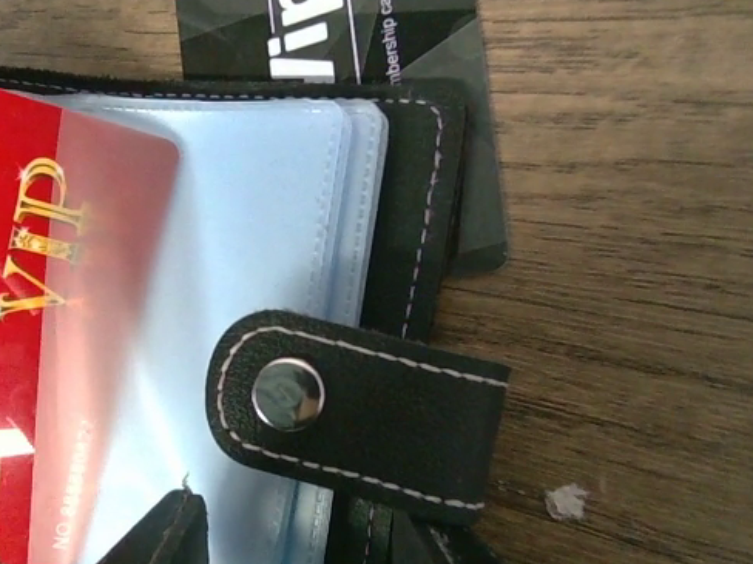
[request] how far left or right do the fingers have to go to be in line with the red VIP card at (36, 202)
Answer in meters.
[reply] 0.044m to the left
[request] i need the depth for the dark grey VIP card at (307, 10)
Answer in meters.
[reply] 0.104m
[request] The metal snap: lateral and vertical shift needed to align the TCP? Answer in meters.
[reply] 0.001m to the left, 0.028m up
[request] Is the closest approach of the TCP's axis to the dark grey VIP card at (307, 10) within 0.031m?
[reply] no
[request] In gripper-forward terms, how far away is the red VIP card at (36, 202) from the tips? Answer in meters.
[reply] 0.027m
[request] In the picture from the camera on the wrist, what's the up/down difference between the red VIP card at (36, 202) and the gripper's direction line? Answer in meters.
[reply] 0.045m up
